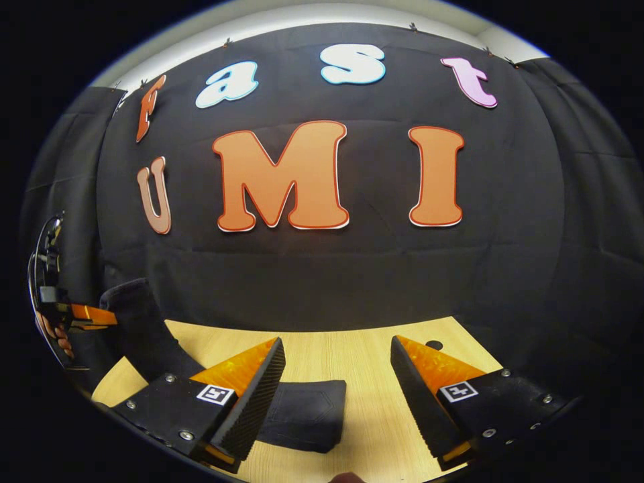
Check which of the surface at (x=340, y=380) and the surface at (x=335, y=308) is farther from the camera.
The surface at (x=335, y=308)
Guess how far the surface at (x=473, y=363) is from the lens. Answer in m.
0.364 metres
Checking: how far is the surface at (x=464, y=309) from my camera right now? Answer in m.
0.591 metres
What is the distance between the camera and the surface at (x=487, y=354)? Answer in m.
0.380 metres
How far from the camera would you say the surface at (x=263, y=260) is? Answer in m.
0.555 metres
Distance of the surface at (x=335, y=308) relative to the surface at (x=263, y=260)? Answer in m.
0.255 metres
What distance is the surface at (x=240, y=282) from the camera at? Answer in m.
0.585 metres
In three-dimensional space, how far apart are the surface at (x=487, y=354) and the surface at (x=464, y=309)? Answer in m.
0.231 metres
